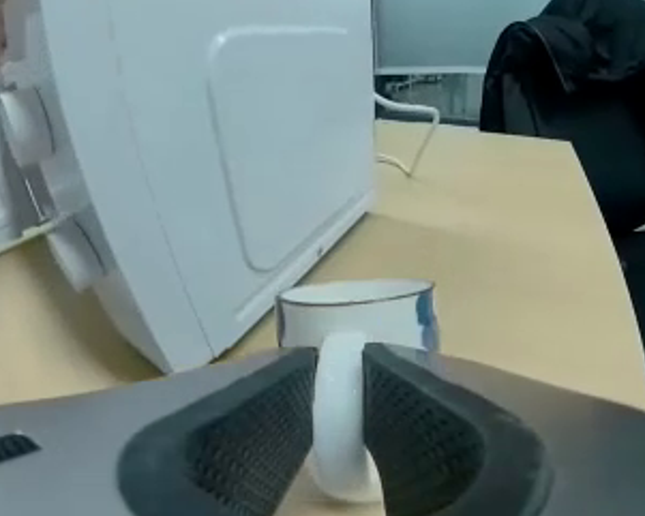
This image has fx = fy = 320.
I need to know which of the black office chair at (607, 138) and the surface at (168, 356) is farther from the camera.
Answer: black office chair at (607, 138)
